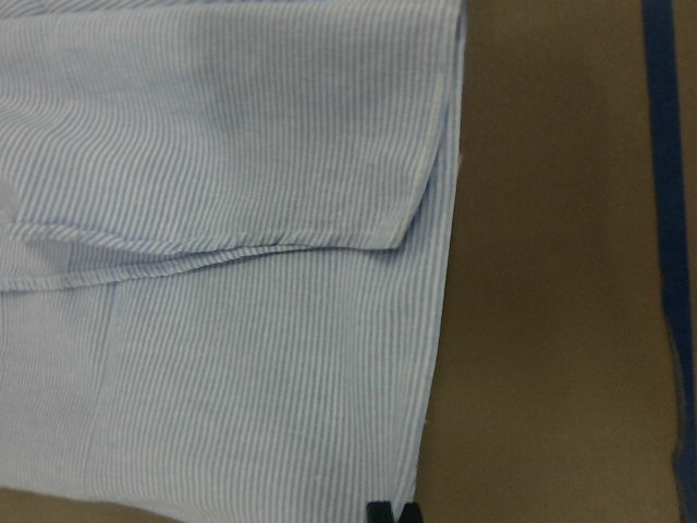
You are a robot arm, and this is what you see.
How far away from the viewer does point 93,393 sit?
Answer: 24.2 centimetres
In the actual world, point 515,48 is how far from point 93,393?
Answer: 24.1 centimetres
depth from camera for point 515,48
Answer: 18.8 centimetres
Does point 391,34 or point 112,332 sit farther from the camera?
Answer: point 112,332
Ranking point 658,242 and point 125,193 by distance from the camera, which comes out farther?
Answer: point 125,193
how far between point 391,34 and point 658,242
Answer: 12.5 centimetres
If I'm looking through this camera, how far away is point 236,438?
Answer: 22.3 centimetres
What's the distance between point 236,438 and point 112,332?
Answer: 7.8 centimetres
